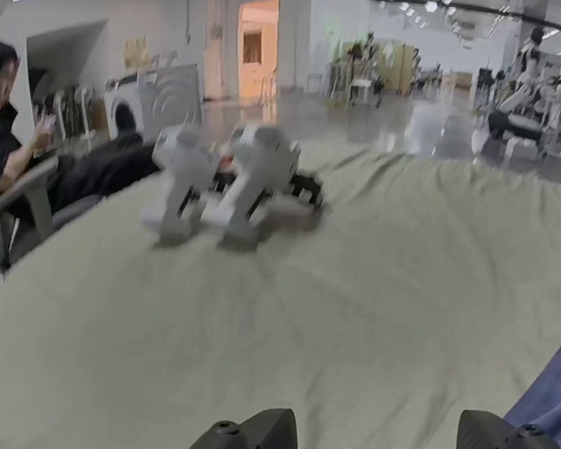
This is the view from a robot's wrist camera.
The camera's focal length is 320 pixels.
farther item, the spot at pixel (175,251) vs the spot at pixel (281,295) ... spot at pixel (175,251)
front-most of the spot at pixel (361,381), the spot at pixel (449,317) ... spot at pixel (361,381)
line length the spot at pixel (371,369) to the spot at pixel (175,251) (cm) ... 42.3
the spot at pixel (371,369) distance to camera (cm) ... 30.9
camera-to-spot at pixel (148,101) distance (cm) ... 211.3
